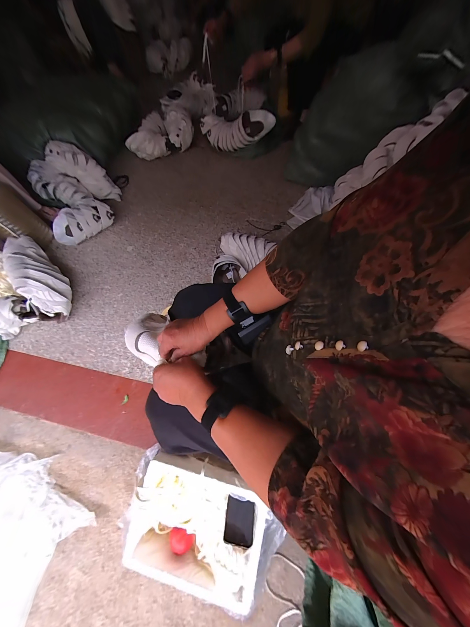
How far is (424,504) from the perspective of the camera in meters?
0.122

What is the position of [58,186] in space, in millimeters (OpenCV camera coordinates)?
(-1009, -726, 1221)

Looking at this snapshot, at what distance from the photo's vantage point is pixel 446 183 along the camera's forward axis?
16.0 centimetres

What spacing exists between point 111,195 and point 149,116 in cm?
65.2

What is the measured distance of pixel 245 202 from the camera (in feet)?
3.792

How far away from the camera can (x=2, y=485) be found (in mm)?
742

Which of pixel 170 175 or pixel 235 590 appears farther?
pixel 170 175

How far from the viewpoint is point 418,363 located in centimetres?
16.0

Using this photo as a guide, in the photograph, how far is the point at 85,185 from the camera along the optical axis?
1.293m

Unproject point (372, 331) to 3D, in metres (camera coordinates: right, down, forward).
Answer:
(0.134, 0.017, 0.209)

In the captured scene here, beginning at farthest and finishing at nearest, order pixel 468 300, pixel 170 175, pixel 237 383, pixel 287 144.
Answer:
pixel 170 175
pixel 287 144
pixel 237 383
pixel 468 300

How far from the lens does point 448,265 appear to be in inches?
6.07

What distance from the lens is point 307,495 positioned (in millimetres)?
212

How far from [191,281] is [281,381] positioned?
0.793 meters

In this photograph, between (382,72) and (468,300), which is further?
(382,72)

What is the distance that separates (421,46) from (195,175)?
3.305 ft

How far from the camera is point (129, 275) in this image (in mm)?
1066

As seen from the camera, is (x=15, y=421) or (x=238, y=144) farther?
(x=238, y=144)

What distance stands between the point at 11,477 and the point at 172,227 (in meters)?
1.199

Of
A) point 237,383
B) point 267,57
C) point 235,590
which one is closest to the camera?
point 237,383

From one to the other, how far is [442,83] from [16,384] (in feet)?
5.984

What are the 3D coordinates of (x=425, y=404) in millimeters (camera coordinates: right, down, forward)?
(120, 58, 135)

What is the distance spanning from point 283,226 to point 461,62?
683 millimetres
